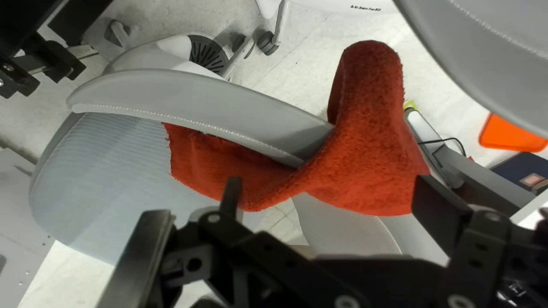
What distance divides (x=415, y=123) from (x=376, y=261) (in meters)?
1.262

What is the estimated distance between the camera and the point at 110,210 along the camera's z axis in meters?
0.688

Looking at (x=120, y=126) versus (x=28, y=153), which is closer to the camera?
(x=120, y=126)

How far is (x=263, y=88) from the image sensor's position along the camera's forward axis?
1119mm

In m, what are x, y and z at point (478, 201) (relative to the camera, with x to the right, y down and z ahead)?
(0.795, 0.184, 1.216)

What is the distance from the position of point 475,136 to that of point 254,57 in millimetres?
1011

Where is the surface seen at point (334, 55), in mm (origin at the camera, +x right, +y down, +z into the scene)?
(215, -348, 1109)

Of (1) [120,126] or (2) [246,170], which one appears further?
(1) [120,126]

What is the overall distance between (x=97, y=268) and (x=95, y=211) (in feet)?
2.584

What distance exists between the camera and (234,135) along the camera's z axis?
0.694ft

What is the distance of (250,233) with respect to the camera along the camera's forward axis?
0.354 ft

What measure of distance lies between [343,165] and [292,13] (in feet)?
3.076

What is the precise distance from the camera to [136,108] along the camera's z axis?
0.200 m

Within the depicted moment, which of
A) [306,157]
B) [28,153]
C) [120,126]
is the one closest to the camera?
[306,157]

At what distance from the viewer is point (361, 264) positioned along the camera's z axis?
98 mm

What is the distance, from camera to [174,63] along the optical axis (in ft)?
1.825

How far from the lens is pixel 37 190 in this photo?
626 mm

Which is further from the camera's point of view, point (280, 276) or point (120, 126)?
point (120, 126)

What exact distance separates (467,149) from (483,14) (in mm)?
1433

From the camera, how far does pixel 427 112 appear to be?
1.266 m

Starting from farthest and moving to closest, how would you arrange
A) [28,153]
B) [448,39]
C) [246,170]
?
[28,153], [246,170], [448,39]

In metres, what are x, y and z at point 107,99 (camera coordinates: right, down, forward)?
(-0.105, -0.035, 0.200)

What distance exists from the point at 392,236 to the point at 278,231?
112.0cm
